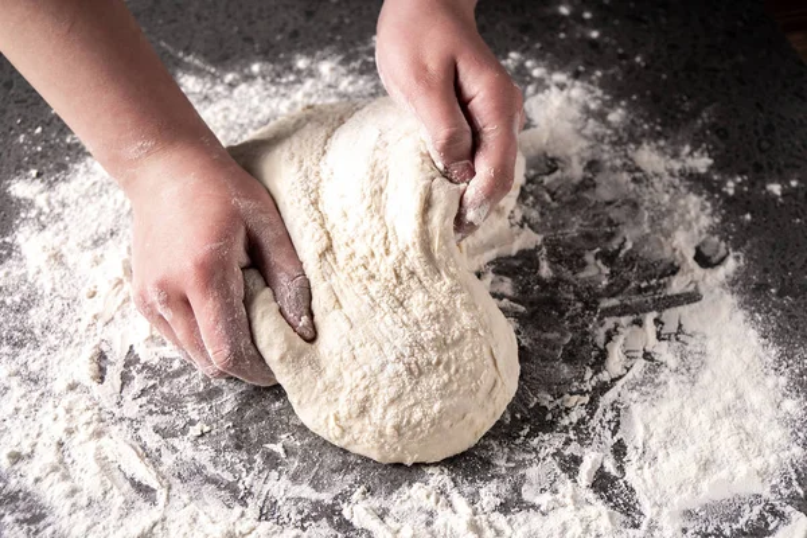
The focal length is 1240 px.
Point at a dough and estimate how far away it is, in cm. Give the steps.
Location: (378, 288)
Opposite edges: (322, 108), (435, 460)
Size in the image = √((435 - 322)² + (460 - 108)²) = 370 px
Real size ≈ 21.5 cm
Distance = focal length · real size / size in the image = 1240 · 21.5 / 370 = 72.1 cm
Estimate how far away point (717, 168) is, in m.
0.872
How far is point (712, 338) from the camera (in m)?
0.783
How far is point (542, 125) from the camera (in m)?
0.895
